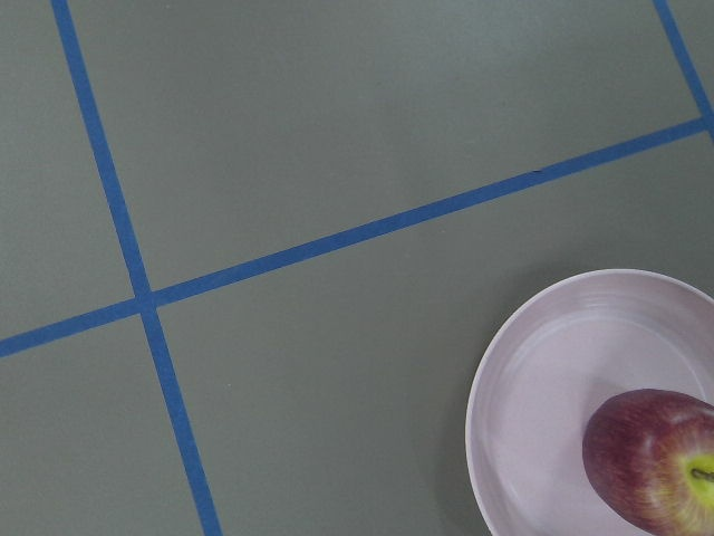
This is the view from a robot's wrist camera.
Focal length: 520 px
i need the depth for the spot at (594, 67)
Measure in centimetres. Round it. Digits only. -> 37
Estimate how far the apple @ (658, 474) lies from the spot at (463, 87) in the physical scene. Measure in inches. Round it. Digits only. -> 10
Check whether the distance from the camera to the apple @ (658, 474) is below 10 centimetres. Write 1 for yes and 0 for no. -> 0
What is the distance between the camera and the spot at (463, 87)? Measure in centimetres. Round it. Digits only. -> 36
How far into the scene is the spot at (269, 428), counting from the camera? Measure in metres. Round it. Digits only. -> 0.32
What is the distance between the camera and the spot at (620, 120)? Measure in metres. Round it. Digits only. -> 0.37
